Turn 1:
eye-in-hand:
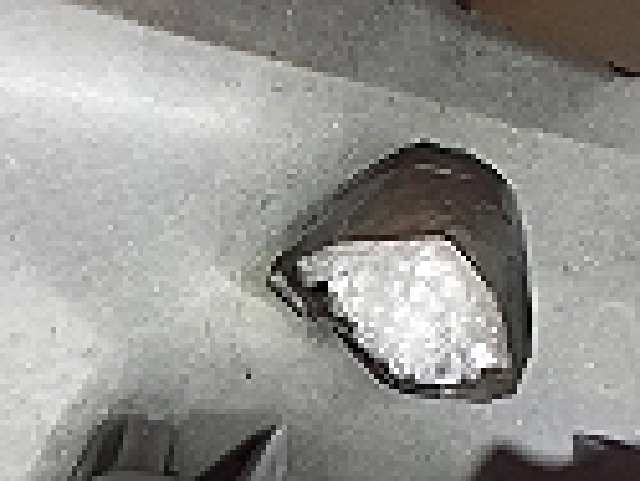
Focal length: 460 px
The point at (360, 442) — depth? 72.1 centimetres or so.
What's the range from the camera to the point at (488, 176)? That's 57.6 centimetres.
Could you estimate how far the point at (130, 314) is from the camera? Around 59.3 centimetres.
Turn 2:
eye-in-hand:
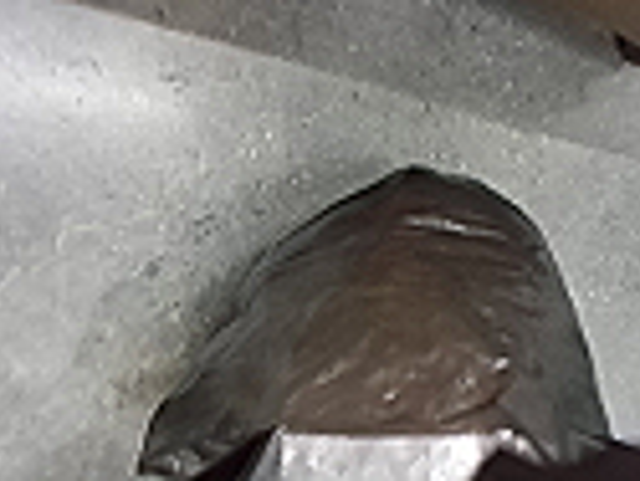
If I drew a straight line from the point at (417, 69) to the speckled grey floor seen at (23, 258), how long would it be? About 42.7 centimetres.
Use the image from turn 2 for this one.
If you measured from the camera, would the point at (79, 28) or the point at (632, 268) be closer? Should be the point at (79, 28).
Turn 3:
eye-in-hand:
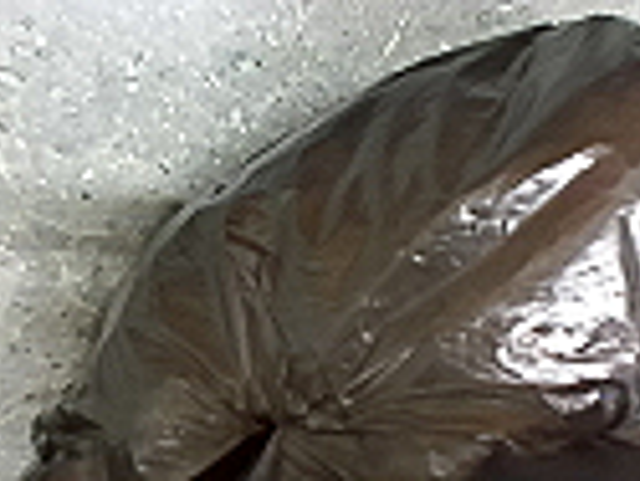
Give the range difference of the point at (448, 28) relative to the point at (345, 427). 14.4 centimetres behind.
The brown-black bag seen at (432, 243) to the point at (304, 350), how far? It comes to 4.4 centimetres.
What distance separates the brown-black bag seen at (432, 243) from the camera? 11.8 centimetres, roughly.
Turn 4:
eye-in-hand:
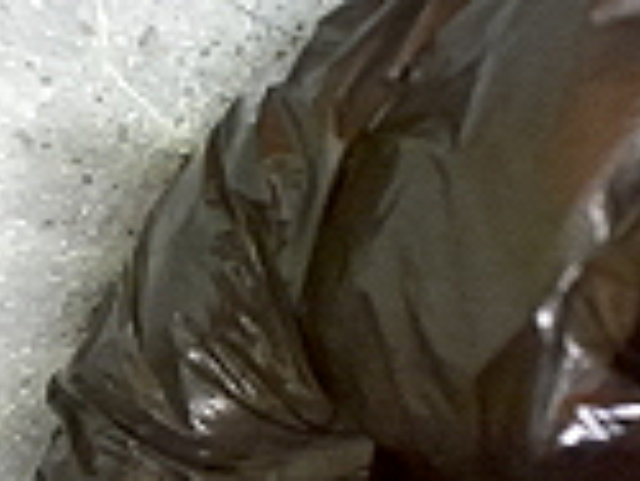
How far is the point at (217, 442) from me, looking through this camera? Somewhere near 14.9 centimetres.
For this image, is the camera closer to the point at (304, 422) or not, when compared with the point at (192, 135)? Yes.
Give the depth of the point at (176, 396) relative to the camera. That's 14.8 centimetres.
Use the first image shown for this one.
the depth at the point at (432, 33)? Roughly 76.0 centimetres.
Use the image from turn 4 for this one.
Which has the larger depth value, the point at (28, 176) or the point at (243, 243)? The more distant is the point at (28, 176).
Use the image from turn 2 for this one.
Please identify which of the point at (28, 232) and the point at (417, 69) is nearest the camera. That's the point at (28, 232).
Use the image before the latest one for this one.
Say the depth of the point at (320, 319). 12.1 centimetres.
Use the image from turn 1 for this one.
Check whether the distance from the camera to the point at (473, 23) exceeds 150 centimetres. No.
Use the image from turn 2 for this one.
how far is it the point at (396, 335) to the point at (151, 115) Close to 28.4 centimetres.
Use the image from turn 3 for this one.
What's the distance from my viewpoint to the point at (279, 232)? Around 13.4 centimetres.
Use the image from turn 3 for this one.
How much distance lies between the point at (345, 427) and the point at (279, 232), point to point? Close to 5.6 centimetres.
